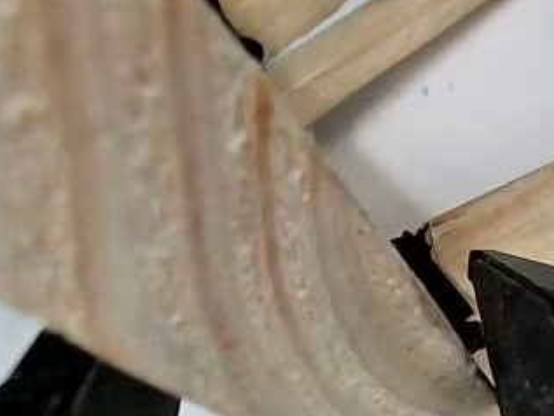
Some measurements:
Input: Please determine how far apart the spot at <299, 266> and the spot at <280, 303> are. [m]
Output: 0.005m.
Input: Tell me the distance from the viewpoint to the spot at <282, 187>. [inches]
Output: 2.5in.
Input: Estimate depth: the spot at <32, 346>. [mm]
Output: 67mm.
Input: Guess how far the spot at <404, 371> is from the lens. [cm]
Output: 8.1cm.
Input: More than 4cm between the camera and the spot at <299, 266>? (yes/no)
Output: Yes.
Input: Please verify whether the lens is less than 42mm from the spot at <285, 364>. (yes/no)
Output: No.
